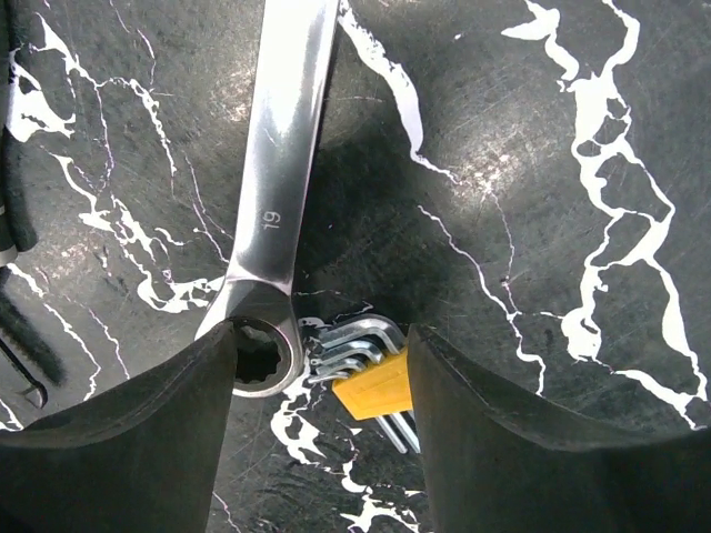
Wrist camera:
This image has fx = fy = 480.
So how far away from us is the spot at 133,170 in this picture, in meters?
Looks like 0.139 meters.
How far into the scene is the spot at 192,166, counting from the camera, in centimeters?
Its depth is about 13.8 centimeters.
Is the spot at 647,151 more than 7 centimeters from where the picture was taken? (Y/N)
Y
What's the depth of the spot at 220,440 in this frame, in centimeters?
About 12.4 centimeters.
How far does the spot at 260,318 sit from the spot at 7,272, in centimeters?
roughly 8.9 centimeters
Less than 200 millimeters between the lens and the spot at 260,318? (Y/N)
Y
